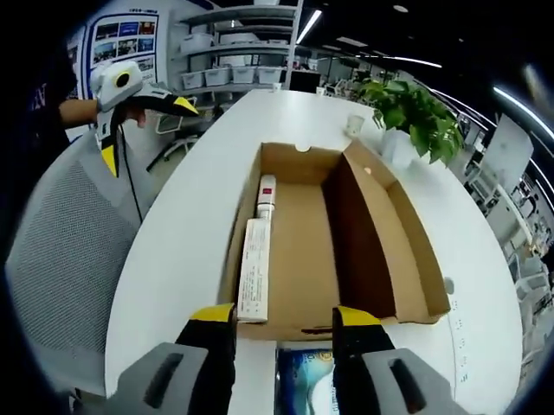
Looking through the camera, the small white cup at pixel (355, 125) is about 59cm away.
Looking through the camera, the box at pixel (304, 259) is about 26cm away.
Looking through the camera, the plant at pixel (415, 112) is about 35cm away.
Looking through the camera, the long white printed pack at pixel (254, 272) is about 17cm away.
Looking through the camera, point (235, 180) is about 36cm away.
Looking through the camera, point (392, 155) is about 50cm away.
